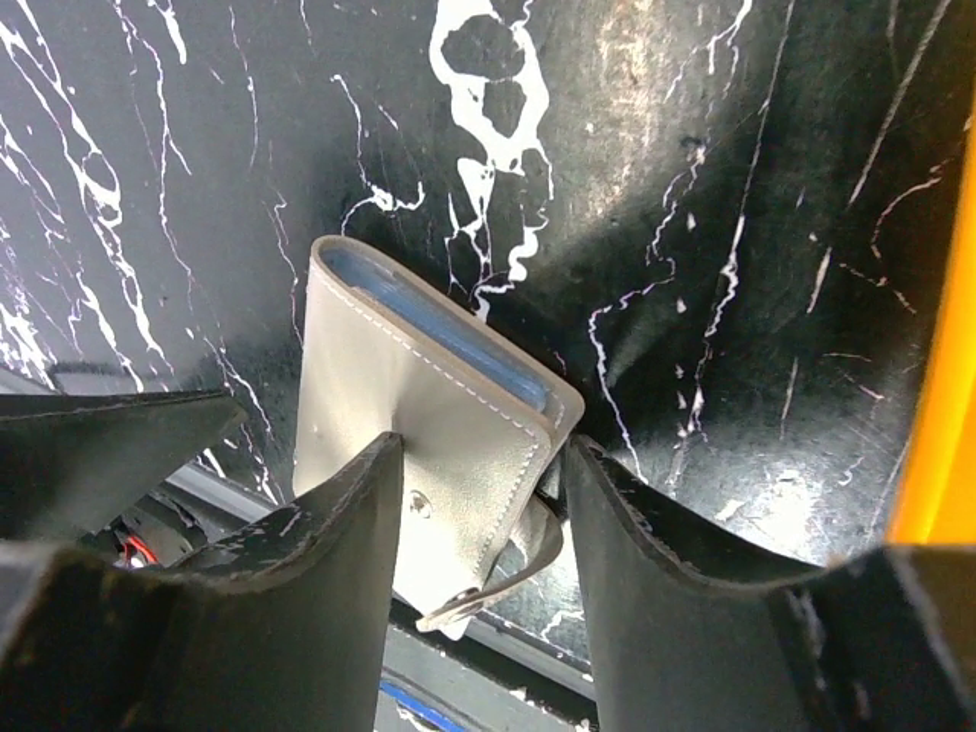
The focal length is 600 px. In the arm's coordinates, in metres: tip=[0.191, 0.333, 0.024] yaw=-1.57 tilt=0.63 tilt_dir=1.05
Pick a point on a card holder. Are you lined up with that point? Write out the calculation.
Card holder: at (401, 362)
Spot straight below the gripper: (486, 450)
Offset right in the picture: about -0.016 m
Offset up in the picture: about 0.025 m
Picture right, in the arm's axes = (cos(yaw), sin(yaw)) = (cos(-1.57), sin(-1.57)) = (0.001, -1.000)
Picture up, in the arm's axes = (-sin(yaw), cos(yaw)) = (1.000, 0.001)
Move = offset right * picture right + offset up * picture up = -0.016 * (0.001, -1.000) + 0.025 * (1.000, 0.001) = (0.025, 0.016) m
New position = tip + move = (0.191, 0.333) + (0.025, 0.016) = (0.216, 0.349) m
Distance to move = sqrt(0.025^2 + 0.016^2) = 0.030 m
Lined up (within 0.02 m)? 0.030 >= 0.02, so no
